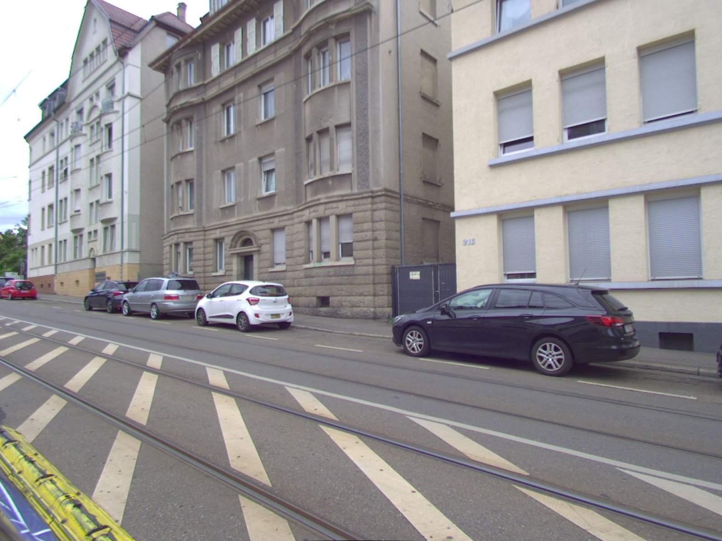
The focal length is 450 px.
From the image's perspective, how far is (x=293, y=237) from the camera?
1798 cm

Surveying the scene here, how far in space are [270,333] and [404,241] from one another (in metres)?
6.14

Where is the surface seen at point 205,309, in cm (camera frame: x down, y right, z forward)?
(121, -497, 1443)

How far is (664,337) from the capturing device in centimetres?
963

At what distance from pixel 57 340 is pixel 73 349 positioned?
207 centimetres

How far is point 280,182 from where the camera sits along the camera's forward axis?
18.8 metres

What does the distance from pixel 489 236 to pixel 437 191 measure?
6.28 meters

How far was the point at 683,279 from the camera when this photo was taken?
925 cm

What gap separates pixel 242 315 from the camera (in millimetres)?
13098

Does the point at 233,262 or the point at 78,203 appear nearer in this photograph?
the point at 233,262

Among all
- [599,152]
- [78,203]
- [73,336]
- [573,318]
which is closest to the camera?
[573,318]

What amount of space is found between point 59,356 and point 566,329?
890 centimetres

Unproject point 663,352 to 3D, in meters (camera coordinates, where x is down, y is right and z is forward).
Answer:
(1.49, 5.62, 8.37)

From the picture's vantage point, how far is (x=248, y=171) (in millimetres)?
20366

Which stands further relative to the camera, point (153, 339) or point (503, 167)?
point (503, 167)

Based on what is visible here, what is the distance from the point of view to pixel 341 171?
16064 millimetres

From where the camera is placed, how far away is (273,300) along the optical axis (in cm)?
1346

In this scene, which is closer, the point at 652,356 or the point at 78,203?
the point at 652,356

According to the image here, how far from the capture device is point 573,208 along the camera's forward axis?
10963mm

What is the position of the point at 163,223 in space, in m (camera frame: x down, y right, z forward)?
(-3.06, -13.14, 29.92)

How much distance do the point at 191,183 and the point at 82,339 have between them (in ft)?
49.1

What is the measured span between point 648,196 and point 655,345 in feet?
10.3

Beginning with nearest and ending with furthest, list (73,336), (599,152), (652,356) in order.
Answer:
(652,356)
(599,152)
(73,336)
